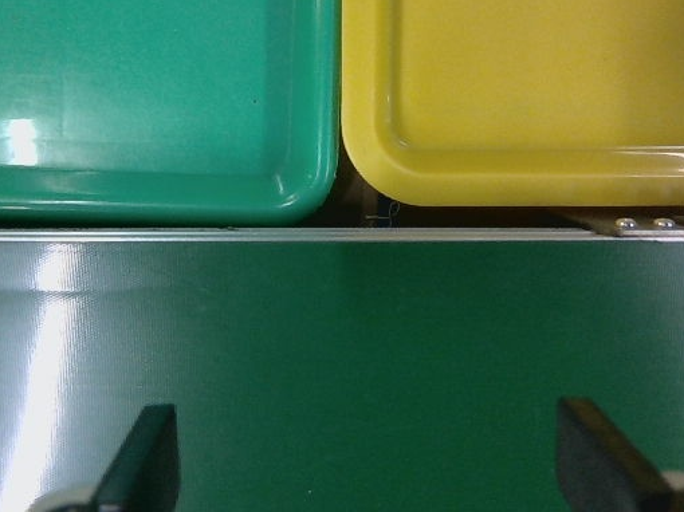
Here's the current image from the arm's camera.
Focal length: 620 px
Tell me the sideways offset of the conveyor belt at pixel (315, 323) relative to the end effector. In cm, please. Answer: 1.2 cm to the left
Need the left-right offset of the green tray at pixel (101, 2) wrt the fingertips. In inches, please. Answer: 4.3 in to the left
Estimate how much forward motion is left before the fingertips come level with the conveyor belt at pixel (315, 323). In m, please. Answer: 0.070 m
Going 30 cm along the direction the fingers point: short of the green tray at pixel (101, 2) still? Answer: no
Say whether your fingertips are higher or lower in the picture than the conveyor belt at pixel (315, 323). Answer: lower
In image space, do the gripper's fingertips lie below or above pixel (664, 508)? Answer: above
